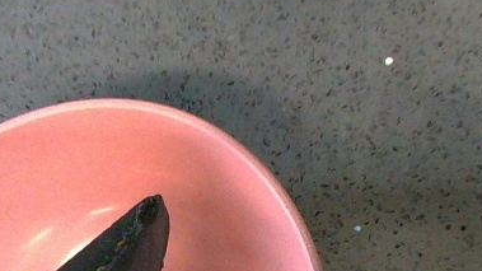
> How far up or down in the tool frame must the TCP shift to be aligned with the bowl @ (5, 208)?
Down: 4.7 centimetres
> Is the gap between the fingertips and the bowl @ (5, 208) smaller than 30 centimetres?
Yep
